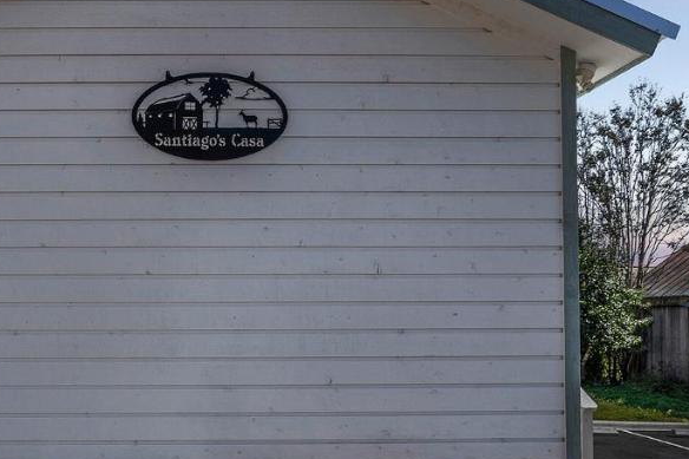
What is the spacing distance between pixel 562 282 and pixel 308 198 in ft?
5.62

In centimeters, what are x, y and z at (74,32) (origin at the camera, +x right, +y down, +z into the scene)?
(-177, -129, 501)

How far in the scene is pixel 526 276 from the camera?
5.27m

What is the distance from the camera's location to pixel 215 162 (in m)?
5.02

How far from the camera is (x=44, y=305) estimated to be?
186 inches

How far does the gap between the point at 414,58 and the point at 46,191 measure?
2543 mm

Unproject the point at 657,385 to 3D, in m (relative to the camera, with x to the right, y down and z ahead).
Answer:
(7.58, 3.93, 20.69)

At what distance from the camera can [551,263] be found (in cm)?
532

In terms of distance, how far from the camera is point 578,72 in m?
5.81

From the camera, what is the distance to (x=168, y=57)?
5.09 metres

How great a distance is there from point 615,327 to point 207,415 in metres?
17.0

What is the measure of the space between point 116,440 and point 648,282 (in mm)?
20794

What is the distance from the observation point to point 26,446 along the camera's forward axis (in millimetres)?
4612

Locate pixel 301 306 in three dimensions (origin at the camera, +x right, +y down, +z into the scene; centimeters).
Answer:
(-29, 49, 499)

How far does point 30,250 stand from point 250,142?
1579 mm

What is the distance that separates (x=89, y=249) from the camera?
4804 millimetres

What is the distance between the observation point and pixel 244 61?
516 centimetres

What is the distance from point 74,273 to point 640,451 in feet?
36.4
